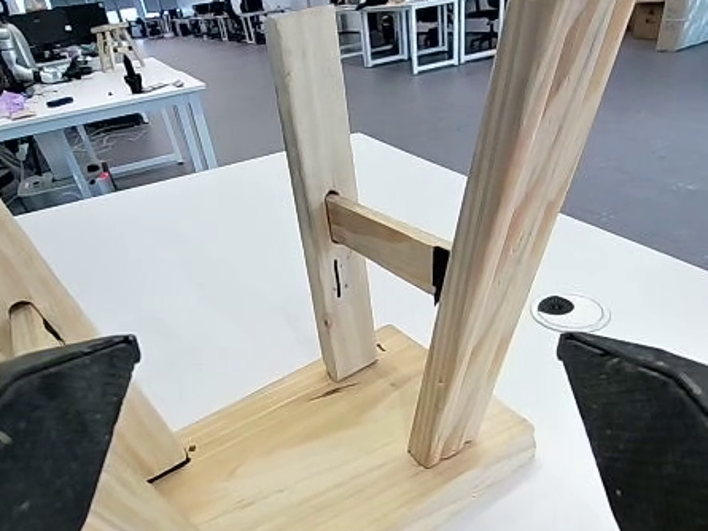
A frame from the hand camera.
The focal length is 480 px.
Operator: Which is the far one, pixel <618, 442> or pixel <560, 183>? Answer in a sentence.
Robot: I'd go with pixel <560, 183>.
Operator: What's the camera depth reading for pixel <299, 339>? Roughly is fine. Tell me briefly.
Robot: Close to 16 in.
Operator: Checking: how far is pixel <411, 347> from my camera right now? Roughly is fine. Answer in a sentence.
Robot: I'd estimate 13 in.
